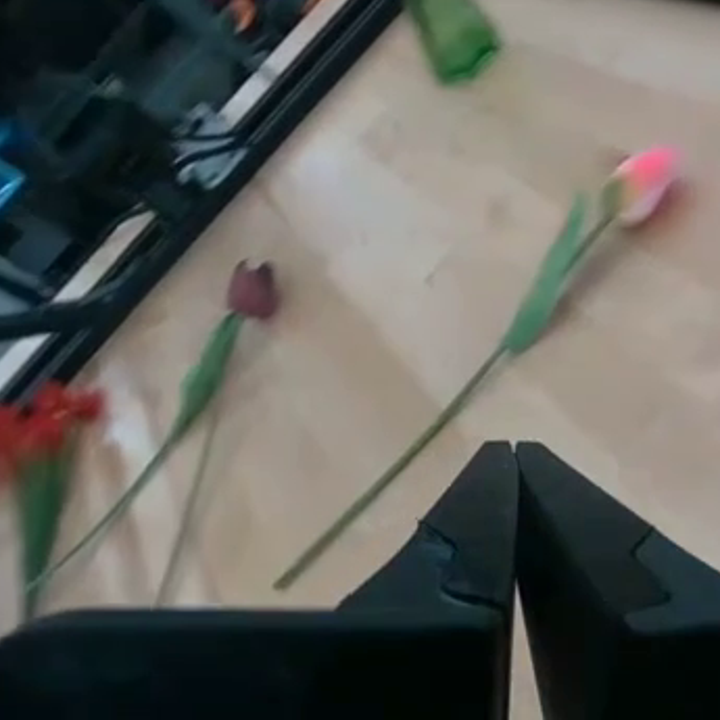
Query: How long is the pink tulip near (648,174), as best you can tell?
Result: Probably 1.7 in.
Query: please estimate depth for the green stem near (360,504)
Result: The green stem near (360,504) sits about 15.6 in away.
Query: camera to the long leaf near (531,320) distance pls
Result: Around 15.1 in.
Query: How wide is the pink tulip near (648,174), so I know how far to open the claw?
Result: It measures about 1.1 in.
